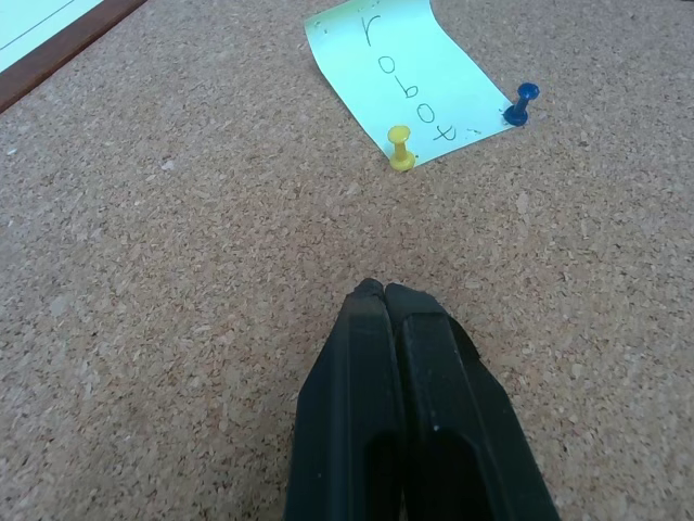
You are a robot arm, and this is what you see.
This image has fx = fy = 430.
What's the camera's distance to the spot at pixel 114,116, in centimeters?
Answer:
Around 15.4 centimetres.
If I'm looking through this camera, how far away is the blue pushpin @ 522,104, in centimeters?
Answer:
The camera is 13.8 centimetres from the blue pushpin @ 522,104.
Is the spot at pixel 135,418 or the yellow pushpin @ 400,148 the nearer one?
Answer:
The spot at pixel 135,418, it seems.
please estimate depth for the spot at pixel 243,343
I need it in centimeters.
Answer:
I'd estimate 10.3 centimetres.
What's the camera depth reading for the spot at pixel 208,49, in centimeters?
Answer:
Depth: 17.8 centimetres.
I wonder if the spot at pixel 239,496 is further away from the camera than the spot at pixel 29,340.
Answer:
No.
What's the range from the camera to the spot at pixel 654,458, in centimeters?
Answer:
Roughly 8.5 centimetres.
